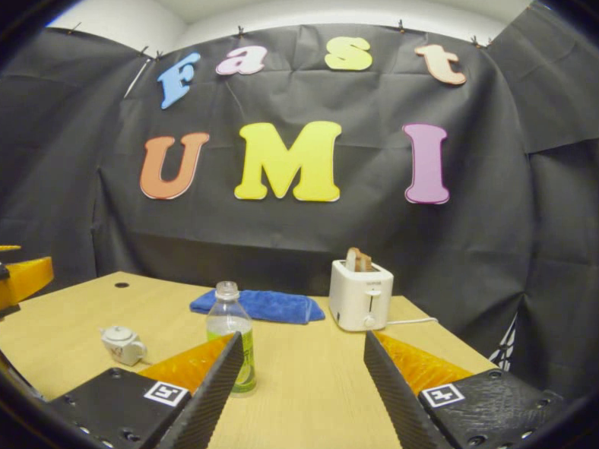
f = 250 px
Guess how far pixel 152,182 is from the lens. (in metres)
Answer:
0.902
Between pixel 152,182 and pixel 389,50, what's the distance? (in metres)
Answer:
1.232
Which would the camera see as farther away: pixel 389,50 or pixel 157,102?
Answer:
pixel 157,102
